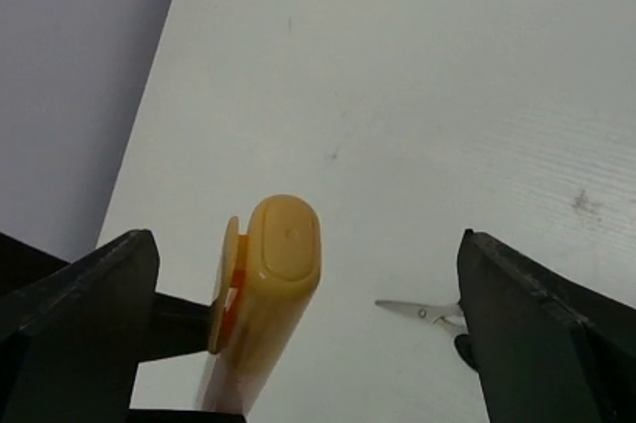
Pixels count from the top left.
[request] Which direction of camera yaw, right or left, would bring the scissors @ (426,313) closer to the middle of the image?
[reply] right
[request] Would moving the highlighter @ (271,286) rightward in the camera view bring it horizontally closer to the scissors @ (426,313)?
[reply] yes
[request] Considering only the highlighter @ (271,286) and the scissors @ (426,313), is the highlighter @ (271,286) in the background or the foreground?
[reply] the foreground
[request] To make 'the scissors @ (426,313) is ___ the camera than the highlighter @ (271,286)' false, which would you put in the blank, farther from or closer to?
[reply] closer to
